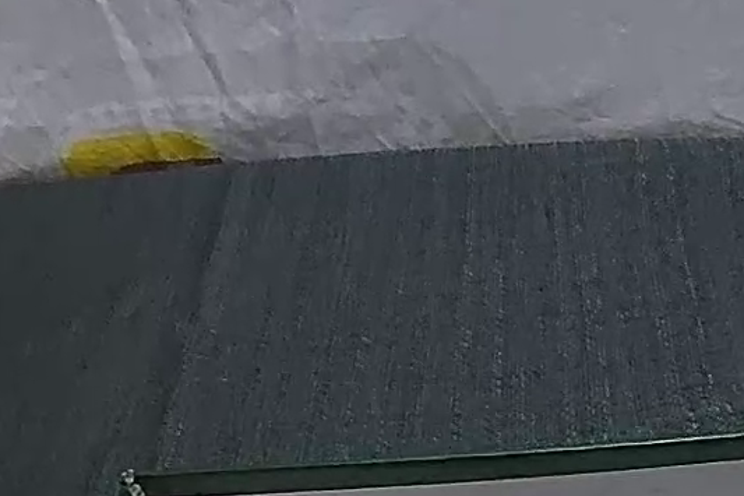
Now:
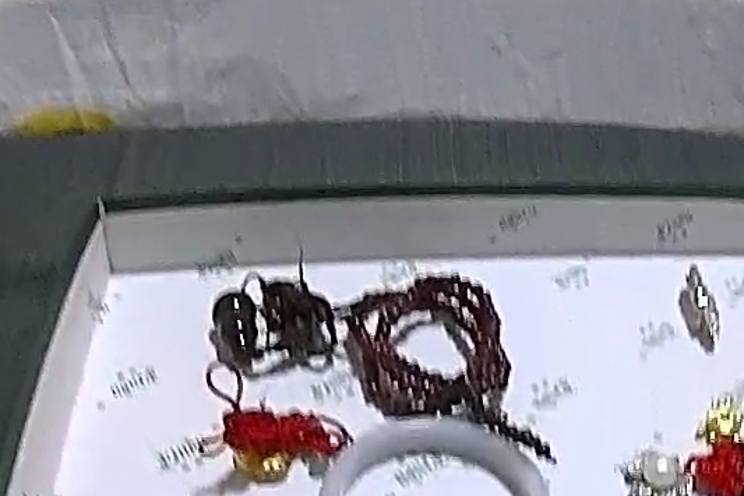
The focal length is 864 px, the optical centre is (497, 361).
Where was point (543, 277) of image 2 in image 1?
out of view
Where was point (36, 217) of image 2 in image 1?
[70, 374]
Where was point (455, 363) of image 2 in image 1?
out of view
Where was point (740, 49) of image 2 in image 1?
out of view
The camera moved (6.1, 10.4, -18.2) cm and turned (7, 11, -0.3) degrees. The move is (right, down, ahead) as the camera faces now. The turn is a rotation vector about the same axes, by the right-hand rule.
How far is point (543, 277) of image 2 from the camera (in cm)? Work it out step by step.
In image 1: out of view, so can't triangulate
Depth ≈ 35.9 cm
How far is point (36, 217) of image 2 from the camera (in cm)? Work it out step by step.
In image 1: (70, 374)
Lens distortion: too large to triangulate
Depth ≈ 39.0 cm
